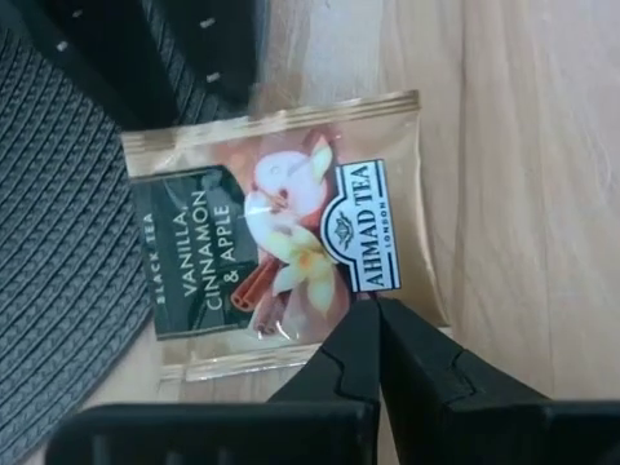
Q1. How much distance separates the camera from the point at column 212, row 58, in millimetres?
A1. 111 mm

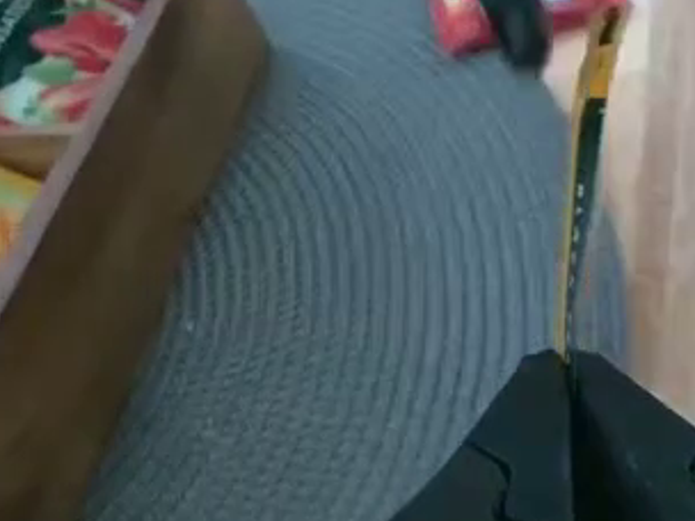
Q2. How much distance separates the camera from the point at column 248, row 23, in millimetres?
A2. 264 mm

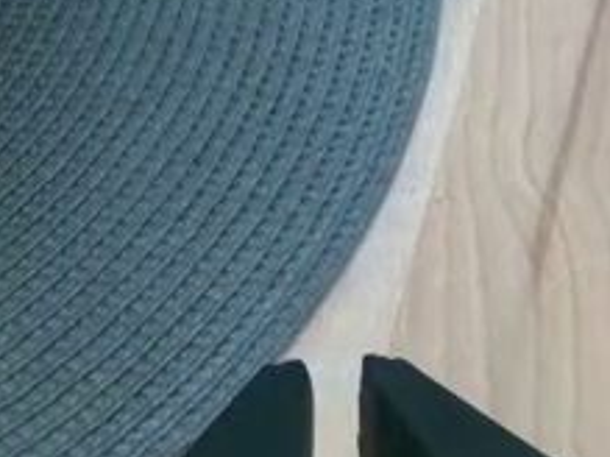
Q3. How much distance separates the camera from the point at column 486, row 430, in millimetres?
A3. 85 mm

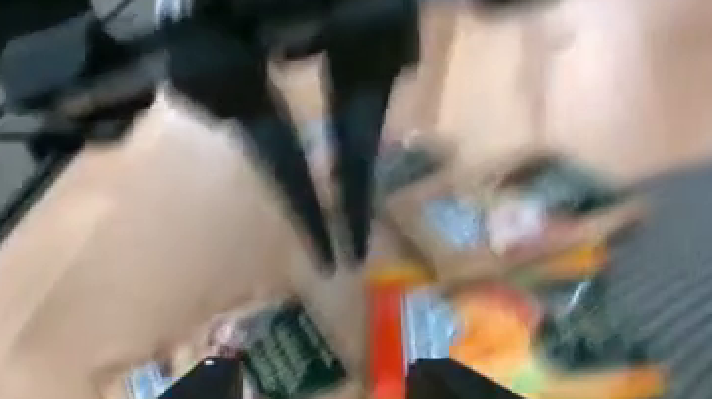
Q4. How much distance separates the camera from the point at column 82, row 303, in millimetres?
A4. 249 mm

